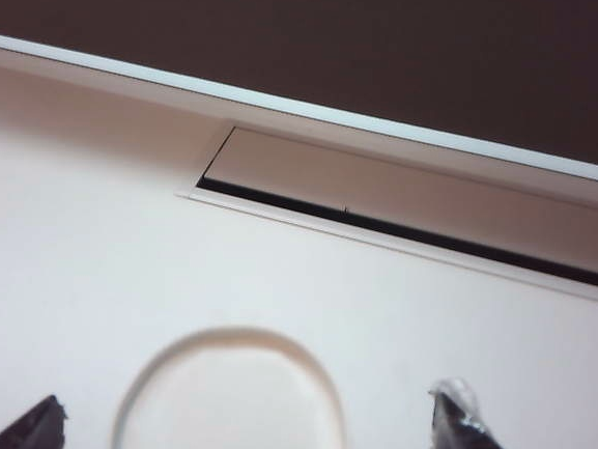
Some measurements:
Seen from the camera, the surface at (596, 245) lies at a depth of 38 cm.
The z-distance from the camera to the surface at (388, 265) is 34 cm.
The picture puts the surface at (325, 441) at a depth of 25 cm.
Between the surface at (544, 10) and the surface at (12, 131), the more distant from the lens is the surface at (12, 131).
